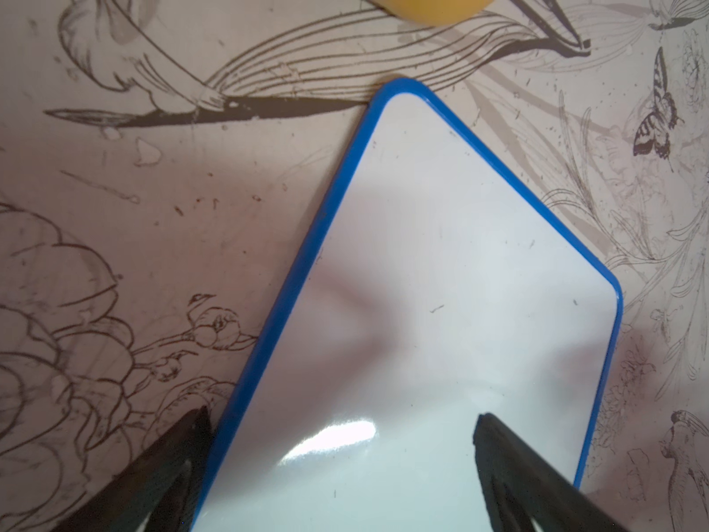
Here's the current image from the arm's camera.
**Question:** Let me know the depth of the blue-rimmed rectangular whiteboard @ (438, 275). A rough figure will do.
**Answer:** 14 centimetres

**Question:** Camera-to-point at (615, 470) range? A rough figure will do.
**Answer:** 21 centimetres

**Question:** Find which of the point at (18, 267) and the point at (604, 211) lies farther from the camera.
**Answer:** the point at (604, 211)

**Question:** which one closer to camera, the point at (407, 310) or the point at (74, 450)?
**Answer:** the point at (74, 450)

